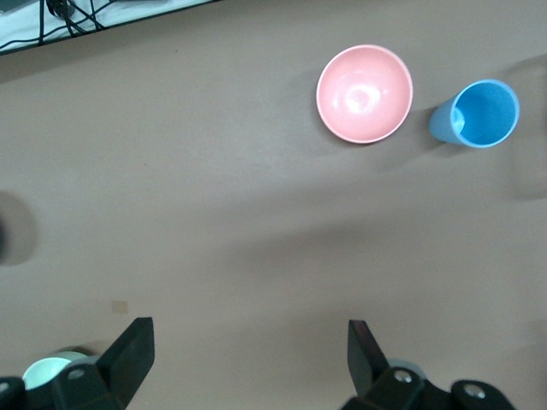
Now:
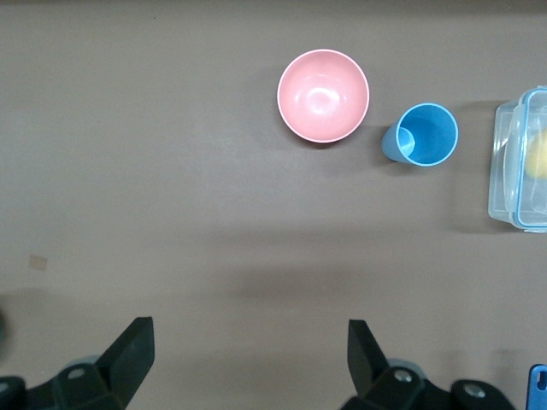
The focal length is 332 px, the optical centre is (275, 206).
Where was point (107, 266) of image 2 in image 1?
[182, 298]
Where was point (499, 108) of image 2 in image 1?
out of view
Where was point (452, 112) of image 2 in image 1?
[499, 78]
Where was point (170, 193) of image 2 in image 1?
[227, 219]
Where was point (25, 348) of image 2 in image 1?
hidden
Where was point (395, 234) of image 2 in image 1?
[458, 216]
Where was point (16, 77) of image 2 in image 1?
[61, 138]
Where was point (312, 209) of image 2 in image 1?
[369, 207]
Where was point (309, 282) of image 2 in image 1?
[379, 278]
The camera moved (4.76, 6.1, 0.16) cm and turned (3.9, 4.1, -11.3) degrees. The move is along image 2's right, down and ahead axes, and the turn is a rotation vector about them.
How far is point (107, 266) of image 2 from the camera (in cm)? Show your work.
Same point in image 1: (182, 298)
Lens distortion: small
Corrected for the turn = (182, 298) rotated by (-3.9, -4.1, 11.3) degrees = (134, 302)
Parallax in y = 302 - 266 = 36 px
Pixels from centre = 302 - 206 = 96 px
Depth = (focal length × move down - pixels from centre × move ahead) / parallax = (332 × 6.1 - 96 × 0.16) / 36 = (2025.2 - 15.36) / 36 = 2009.84 / 36 = 55.8 cm
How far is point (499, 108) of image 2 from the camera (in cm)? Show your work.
Same point in image 1: out of view, so can't triangulate
Depth by eye ≈ 53.5 cm
